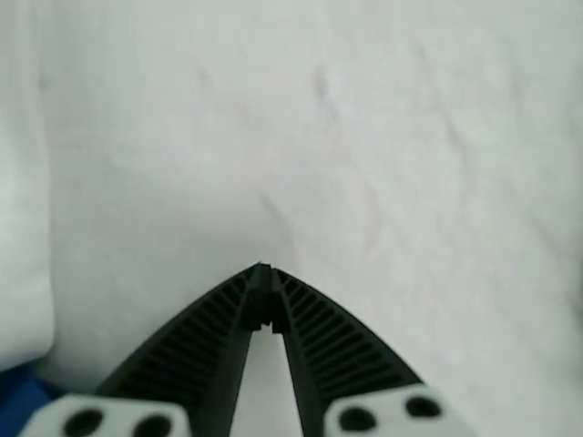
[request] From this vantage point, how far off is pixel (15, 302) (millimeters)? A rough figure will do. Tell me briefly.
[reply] Approximately 139mm.
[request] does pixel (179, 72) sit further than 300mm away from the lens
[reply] No.
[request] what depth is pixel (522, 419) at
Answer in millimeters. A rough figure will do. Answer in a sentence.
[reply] I'd estimate 142mm.
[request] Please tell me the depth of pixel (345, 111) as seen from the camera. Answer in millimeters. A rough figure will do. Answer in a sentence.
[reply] That's 135mm.
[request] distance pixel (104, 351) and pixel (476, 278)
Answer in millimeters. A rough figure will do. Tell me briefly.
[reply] Close to 131mm.
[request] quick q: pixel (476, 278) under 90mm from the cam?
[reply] No.
